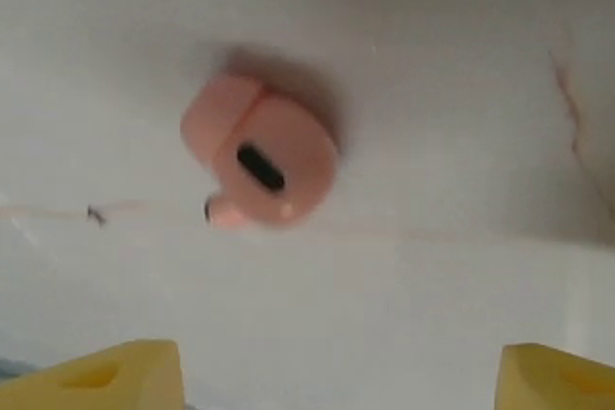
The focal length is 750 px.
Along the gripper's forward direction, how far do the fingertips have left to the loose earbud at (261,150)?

1.1 cm

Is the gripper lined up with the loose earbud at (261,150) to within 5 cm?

Yes

